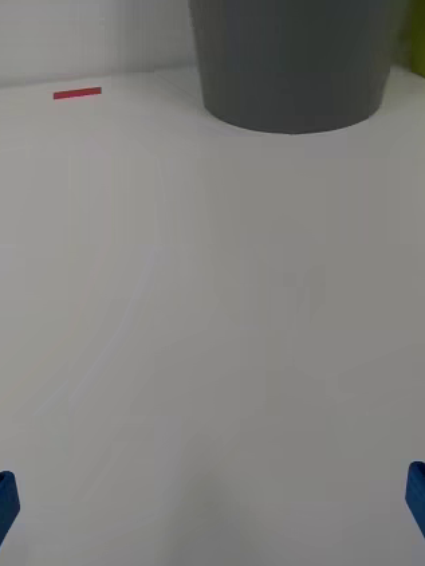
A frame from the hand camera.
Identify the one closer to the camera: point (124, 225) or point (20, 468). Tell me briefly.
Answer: The closer one is point (20, 468).
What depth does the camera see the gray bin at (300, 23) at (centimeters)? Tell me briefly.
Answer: About 37.4 centimetres from the camera.
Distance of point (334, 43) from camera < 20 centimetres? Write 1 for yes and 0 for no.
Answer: 0
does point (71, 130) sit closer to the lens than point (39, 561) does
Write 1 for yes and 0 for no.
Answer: 0
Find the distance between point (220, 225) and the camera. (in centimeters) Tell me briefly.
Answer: It's roughly 32.6 centimetres from the lens.
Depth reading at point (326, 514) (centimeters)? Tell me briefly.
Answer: Roughly 17.7 centimetres from the viewpoint.
